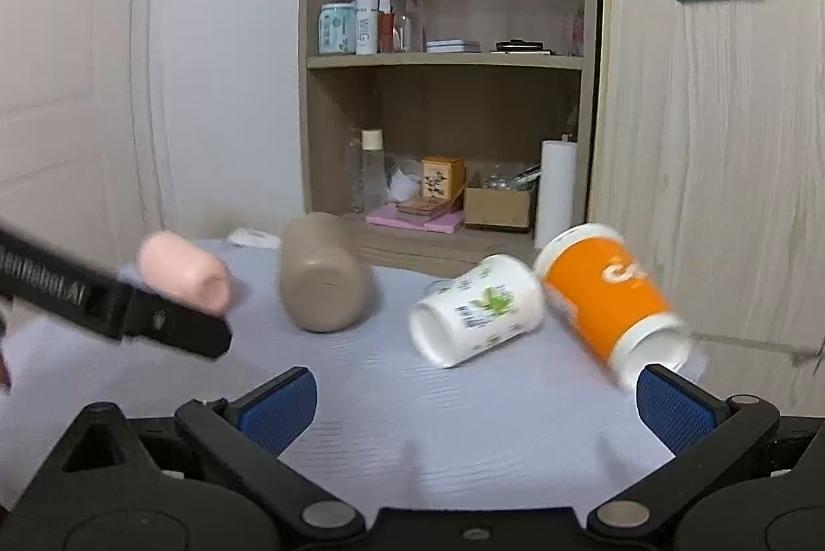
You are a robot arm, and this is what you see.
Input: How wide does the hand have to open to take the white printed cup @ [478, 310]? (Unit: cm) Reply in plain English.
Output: Just about 5.6 cm.
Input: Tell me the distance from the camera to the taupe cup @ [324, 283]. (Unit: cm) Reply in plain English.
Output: It's 36.7 cm away.
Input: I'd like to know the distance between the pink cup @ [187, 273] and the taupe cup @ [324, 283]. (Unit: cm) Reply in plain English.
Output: About 13.1 cm.
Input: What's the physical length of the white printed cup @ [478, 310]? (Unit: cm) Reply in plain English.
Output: Roughly 10.3 cm at its longest.
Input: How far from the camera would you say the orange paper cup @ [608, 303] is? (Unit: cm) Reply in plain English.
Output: It's 34.7 cm away.
